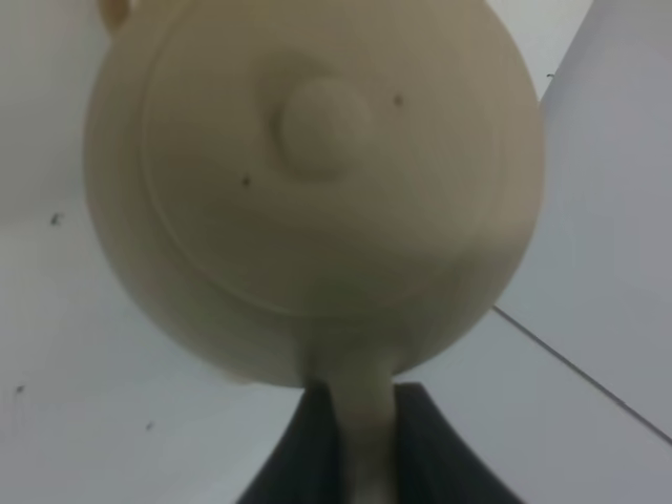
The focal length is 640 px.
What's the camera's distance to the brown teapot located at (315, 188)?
The depth is 12.4 centimetres.
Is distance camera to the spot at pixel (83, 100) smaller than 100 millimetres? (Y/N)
N
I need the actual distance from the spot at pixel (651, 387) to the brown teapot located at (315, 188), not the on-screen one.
~47.4 centimetres
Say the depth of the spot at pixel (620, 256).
Its depth is about 50.6 centimetres.
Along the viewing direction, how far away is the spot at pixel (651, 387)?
I'd say 50.8 centimetres.
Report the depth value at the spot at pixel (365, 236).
12.4 centimetres, roughly.
